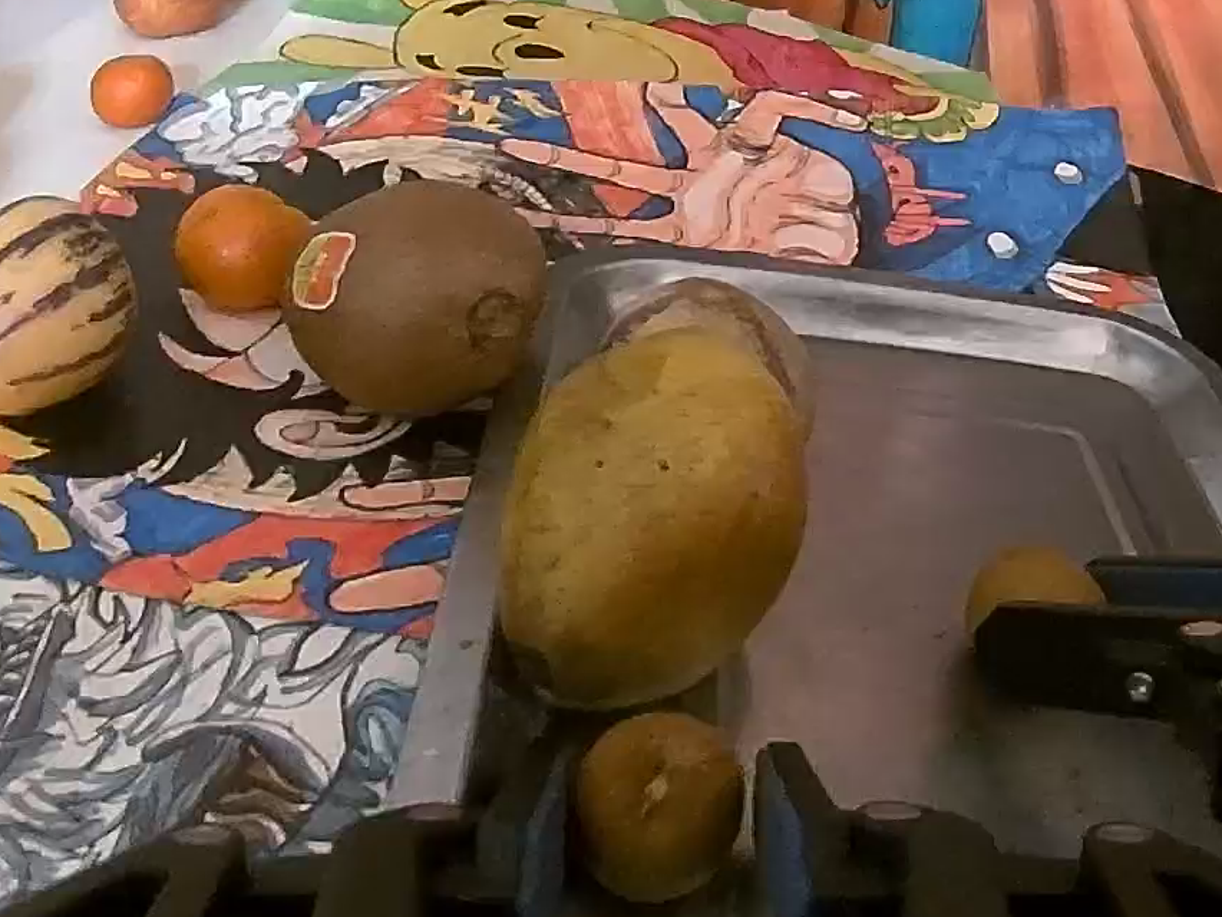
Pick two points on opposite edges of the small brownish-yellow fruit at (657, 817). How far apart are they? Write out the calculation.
Physical size ≈ 2.8 cm
Endpoints: (657, 709), (657, 904)
Size in pixels = 904 − 709 = 195 px
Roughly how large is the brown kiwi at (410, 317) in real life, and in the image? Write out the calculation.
Physical size ≈ 5.4 cm
Endpoints: (391, 416), (438, 181)
Size in pixels = √((438 − 391)² + (416 − 181)²) = 240 px
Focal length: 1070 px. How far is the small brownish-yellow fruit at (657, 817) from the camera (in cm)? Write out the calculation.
Depth = focal length × physical size ÷ size in pixels = 1070 × 2.8 ÷ 195 = 15.4 cm
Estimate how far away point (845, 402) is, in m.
0.27
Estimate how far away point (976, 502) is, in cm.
25.0
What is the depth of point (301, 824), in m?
0.15
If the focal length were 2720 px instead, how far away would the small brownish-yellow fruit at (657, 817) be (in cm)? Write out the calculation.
Depth = focal length × physical size ÷ size in pixels = 2720 × 2.8 ÷ 195 = 39.1 cm
